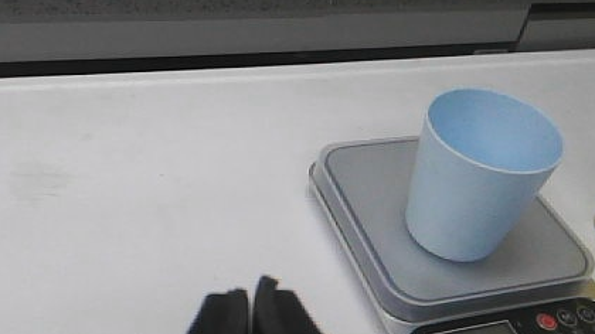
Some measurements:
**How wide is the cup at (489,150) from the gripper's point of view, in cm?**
6.4 cm

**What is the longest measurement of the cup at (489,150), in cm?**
10.0 cm

